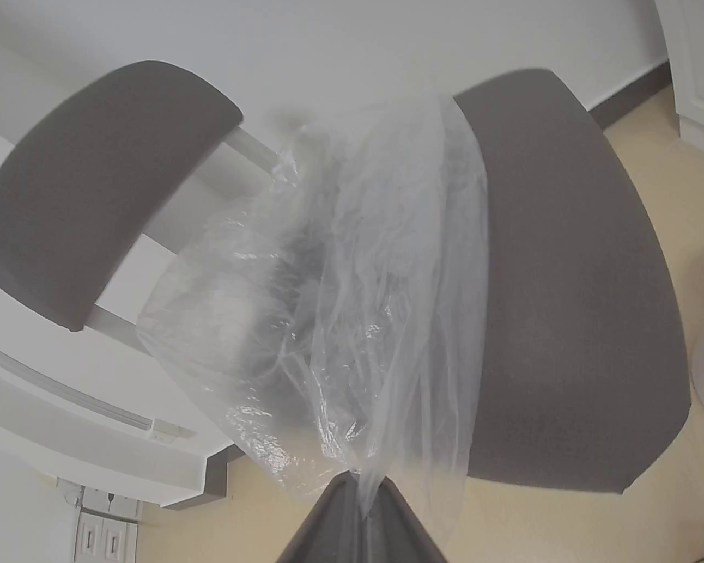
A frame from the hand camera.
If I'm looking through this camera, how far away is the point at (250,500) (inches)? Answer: Approx. 29.0 inches.
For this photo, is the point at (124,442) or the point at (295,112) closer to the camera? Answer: The point at (295,112).
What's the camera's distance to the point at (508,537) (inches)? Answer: Approx. 12.1 inches.
